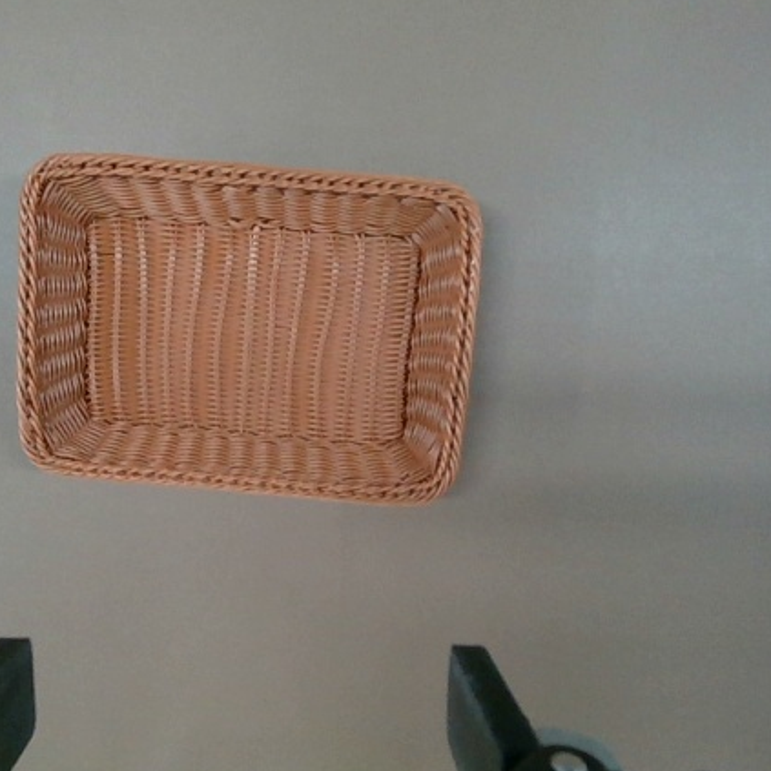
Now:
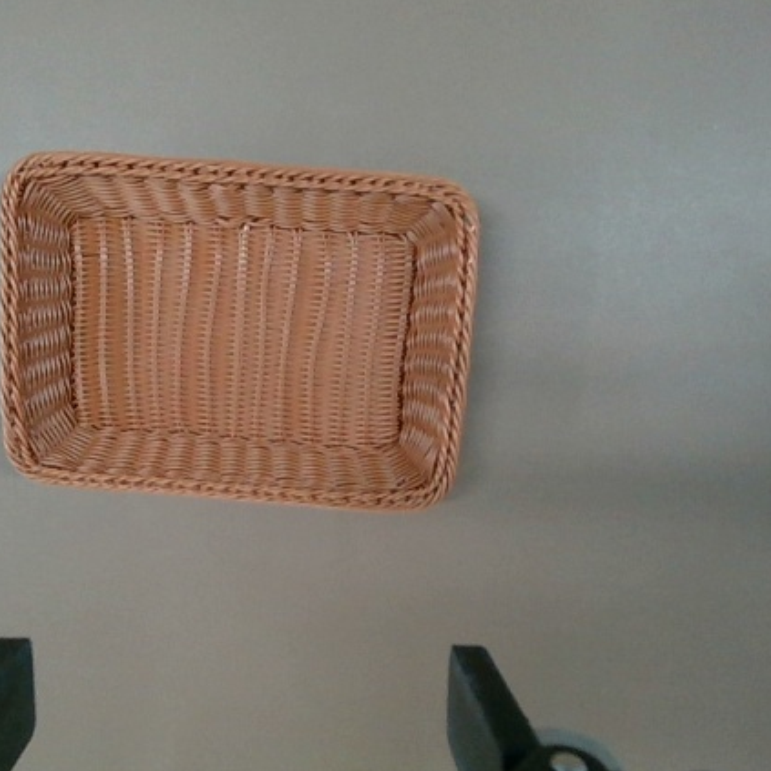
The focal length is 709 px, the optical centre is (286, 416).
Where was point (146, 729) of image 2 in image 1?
[153, 720]
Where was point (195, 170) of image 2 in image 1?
[209, 172]
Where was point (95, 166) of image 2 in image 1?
[113, 168]
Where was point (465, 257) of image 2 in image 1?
[469, 259]
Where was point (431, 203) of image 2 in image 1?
[435, 205]
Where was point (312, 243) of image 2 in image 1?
[320, 244]
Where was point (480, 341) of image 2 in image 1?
[482, 341]
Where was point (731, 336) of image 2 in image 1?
[726, 338]
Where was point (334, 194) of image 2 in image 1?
[342, 196]
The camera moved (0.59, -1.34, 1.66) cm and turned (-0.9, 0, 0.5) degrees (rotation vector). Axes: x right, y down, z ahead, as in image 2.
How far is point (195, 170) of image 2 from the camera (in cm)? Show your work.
Match in image 1: (209, 172)
Lens distortion: small
Corrected for the turn = (209, 172) rotated by (0.9, 0, -0.5) degrees = (206, 160)
Parallax in x = 206 - 195 = 11 px
Pixels from centre = 206 - 286 = -80 px
Depth = (focal length * move right - pixels from centre * move ahead) / parallax = (709 * 0.59 - (-80) * 1.66) / 11 = (418.31 - (-132.8)) / 11 = 551.11 / 11 = 50.1 cm
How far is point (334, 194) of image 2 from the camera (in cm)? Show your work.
Match in image 1: (342, 196)
Lens distortion: small
Corrected for the turn = (342, 196) rotated by (0.9, 0, -0.5) degrees = (340, 183)
Parallax in y = 183 - 194 = -11 px
Pixels from centre = 183 - 416 = -233 px
Depth = (focal length * move down - pixels from centre * move ahead) / parallax = (709 * (-1.34) - (-233) * 1.66) / (-11) = (-950.06 - (-386.78)) / (-11) = -563.28 / (-11) = 51.2 cm
